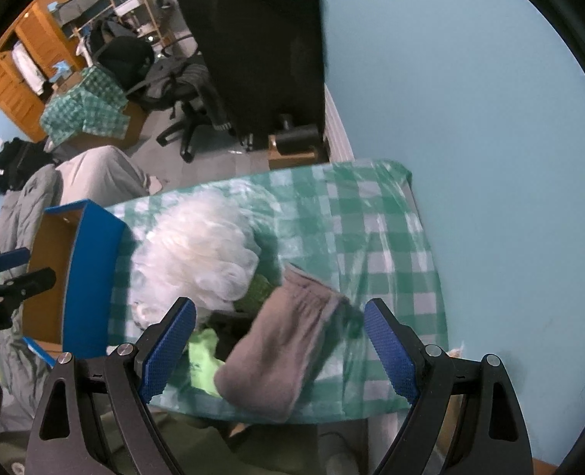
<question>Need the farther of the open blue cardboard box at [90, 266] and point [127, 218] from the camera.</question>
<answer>point [127, 218]</answer>
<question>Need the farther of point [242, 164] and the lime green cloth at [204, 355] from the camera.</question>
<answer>point [242, 164]</answer>
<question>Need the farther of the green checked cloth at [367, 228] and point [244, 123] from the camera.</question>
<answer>point [244, 123]</answer>
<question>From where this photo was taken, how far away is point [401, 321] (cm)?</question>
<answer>roughly 28.0 centimetres</answer>
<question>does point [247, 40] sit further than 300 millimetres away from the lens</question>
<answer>yes</answer>
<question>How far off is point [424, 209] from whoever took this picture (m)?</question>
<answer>roughly 0.322 metres</answer>
